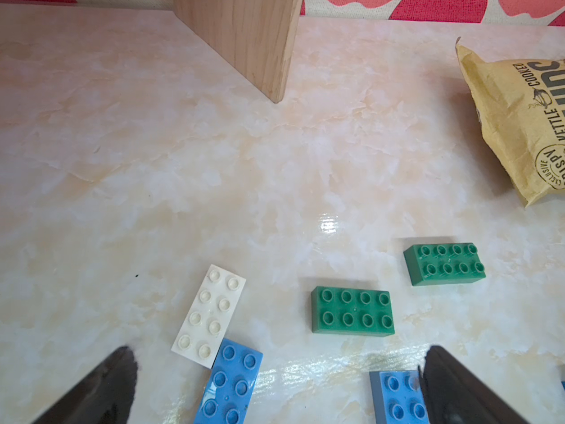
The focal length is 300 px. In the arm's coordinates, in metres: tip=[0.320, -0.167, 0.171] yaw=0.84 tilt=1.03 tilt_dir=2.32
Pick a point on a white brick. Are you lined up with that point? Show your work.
White brick: pixel (209, 315)
Going straight down, the gripper lands at: (253, 376)
Gap right in the image ≈ -0.036 m
Gap up in the image ≈ 0.037 m
Image right, in the arm's axes = (cos(yaw), sin(yaw)) = (cos(0.84), sin(0.84)) = (0.667, 0.745)
Image up, in the arm's axes = (-sin(yaw), cos(yaw)) = (-0.745, 0.667)
Move = gap right · image right + gap up · image up = -0.036 · (0.667, 0.745) + 0.037 · (-0.745, 0.667) = (-0.052, -0.002) m
Target = tip + move = (0.320, -0.167) + (-0.052, -0.002) = (0.268, -0.169) m
Distance to move = √((-0.052)² + (-0.002)²) = 0.052 m
Lined up (within 0.02 m)? 0.052 ≥ 0.02, so no
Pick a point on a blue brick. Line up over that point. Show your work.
Blue brick: pixel (224, 400)
Going straight down, the gripper lands at: (253, 376)
Gap right in the image ≈ -0.018 m
Gap up in the image ≈ -0.014 m
Image right, in the arm's axes = (cos(yaw), sin(yaw)) = (cos(0.84), sin(0.84)) = (0.667, 0.745)
Image up, in the arm's axes = (-sin(yaw), cos(yaw)) = (-0.745, 0.667)
Move = gap right · image right + gap up · image up = -0.018 · (0.667, 0.745) + (-0.014) · (-0.745, 0.667) = (-0.002, -0.023) m
Target = tip + move = (0.320, -0.167) + (-0.002, -0.023) = (0.318, -0.190) m
Distance to move = √((-0.002)² + (-0.023)²) = 0.023 m
Lined up to begin with (within 0.02 m)? 0.023 ≥ 0.02, so no
